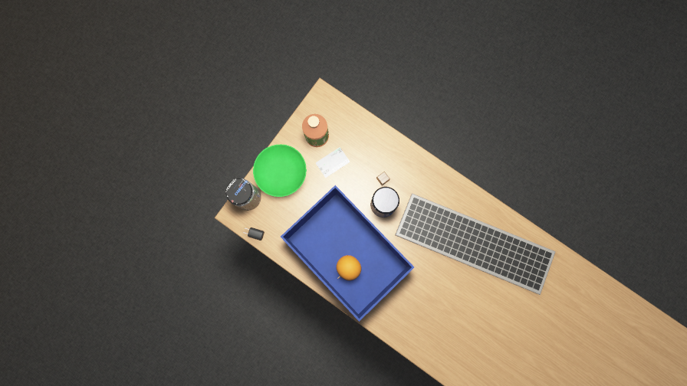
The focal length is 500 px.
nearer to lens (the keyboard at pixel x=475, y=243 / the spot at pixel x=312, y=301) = keyboard at pixel x=475, y=243
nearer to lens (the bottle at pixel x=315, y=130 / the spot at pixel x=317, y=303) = bottle at pixel x=315, y=130
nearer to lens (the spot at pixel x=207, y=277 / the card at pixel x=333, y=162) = card at pixel x=333, y=162
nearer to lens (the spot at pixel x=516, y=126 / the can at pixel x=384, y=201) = can at pixel x=384, y=201
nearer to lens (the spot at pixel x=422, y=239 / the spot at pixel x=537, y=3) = spot at pixel x=422, y=239
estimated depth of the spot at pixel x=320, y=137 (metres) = 1.37
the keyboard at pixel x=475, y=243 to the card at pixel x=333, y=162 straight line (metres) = 0.47
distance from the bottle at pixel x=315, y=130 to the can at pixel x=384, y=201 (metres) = 0.27
